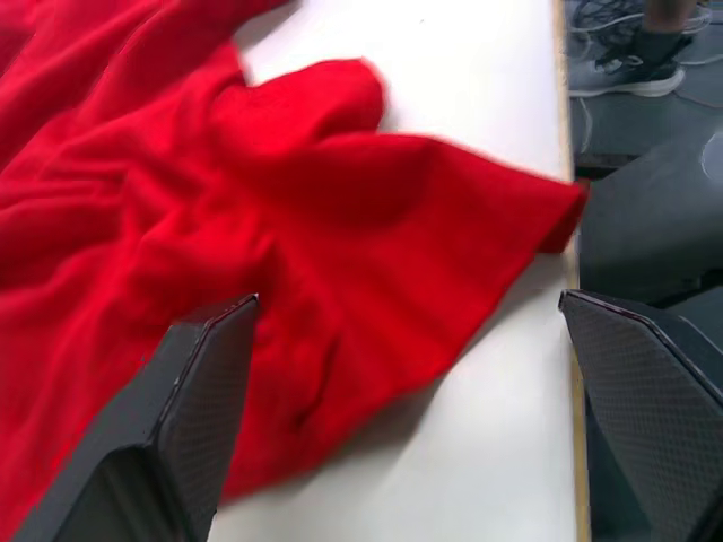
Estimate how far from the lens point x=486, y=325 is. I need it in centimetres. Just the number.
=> 11.3
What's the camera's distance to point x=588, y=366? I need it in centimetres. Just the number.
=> 9.0
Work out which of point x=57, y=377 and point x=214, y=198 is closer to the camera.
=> point x=57, y=377
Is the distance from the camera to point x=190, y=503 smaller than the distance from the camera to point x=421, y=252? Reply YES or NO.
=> YES
